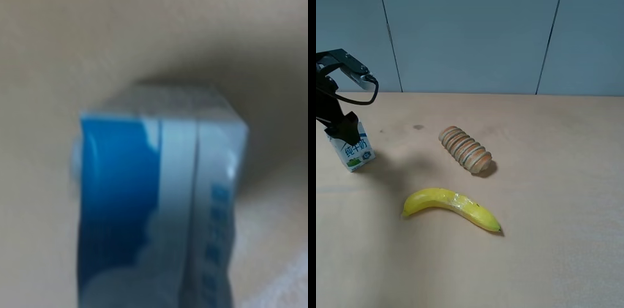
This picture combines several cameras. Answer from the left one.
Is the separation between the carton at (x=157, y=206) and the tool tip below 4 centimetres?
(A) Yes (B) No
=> A
